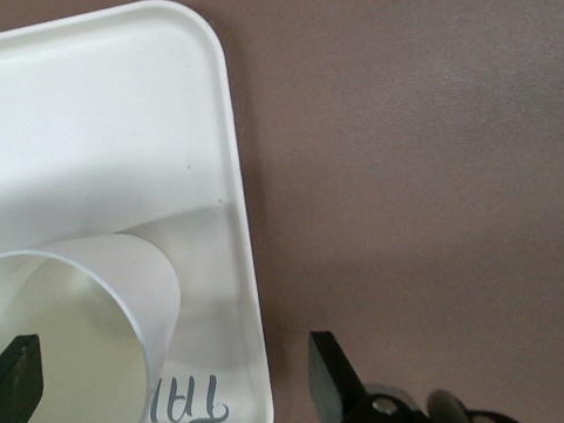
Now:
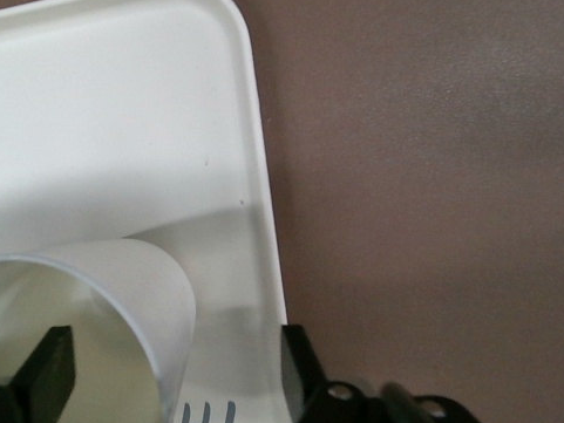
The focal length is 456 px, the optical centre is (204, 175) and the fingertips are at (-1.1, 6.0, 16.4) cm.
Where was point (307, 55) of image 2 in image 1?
[276, 72]
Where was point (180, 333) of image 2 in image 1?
[166, 319]
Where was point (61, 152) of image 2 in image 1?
[59, 158]
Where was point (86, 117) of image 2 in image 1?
[80, 127]
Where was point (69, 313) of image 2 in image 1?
[71, 298]
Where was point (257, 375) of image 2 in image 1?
[234, 351]
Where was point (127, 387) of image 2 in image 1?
[120, 366]
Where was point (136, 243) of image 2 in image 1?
[127, 237]
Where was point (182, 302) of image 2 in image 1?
[168, 290]
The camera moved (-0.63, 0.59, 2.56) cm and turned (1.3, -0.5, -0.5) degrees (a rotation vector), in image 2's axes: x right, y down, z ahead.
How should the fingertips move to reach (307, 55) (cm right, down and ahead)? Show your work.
Same point in image 1: (276, 72)
Lens distortion: small
Corrected for the turn = (276, 72) rotated by (-1.3, 0.5, 0.5) degrees = (281, 83)
Parallax in y = 83 - 55 = 28 px
Pixels from centre = 83 - 175 = -92 px
Depth = (focal length · move down - pixels from centre · move ahead) / parallax = (456 · 0.59 - (-92) · 2.56) / 28 = (269.04 - (-235.52)) / 28 = 504.56 / 28 = 18.0 cm
Right of the camera = (x - centre x) · depth / focal length = (307 - 204) · 18.0 / 456 = 4.1 cm
Down from the camera = (y - centre y) · depth / focal length = (55 - 175) · 18.0 / 456 = -4.7 cm
From the fingertips = (right, down, depth) - fingertips = (4.1, -4.7, 18.0) - (-1.1, 6.0, 16.4) = (5.2, -10.7, 1.6) cm
Would closing now pinch that exact spot? no
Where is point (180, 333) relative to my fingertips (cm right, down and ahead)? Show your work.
Same point in image 1: (166, 319)
Lens distortion: small, but there's too little parallax to triangulate reliably
Depth by eye ≈ 14.8 cm
Right of the camera = (x - centre x) · depth / focal length = (180 - 204) · 14.8 / 456 = -0.8 cm
Down from the camera = (y - centre y) · depth / focal length = (333 - 175) · 14.8 / 456 = 5.1 cm
From the fingertips = (right, down, depth) - fingertips = (-0.8, 5.1, 14.8) - (-1.1, 6.0, 16.4) = (0.3, -0.9, -1.6) cm
Would closing now pinch that exact spot? yes
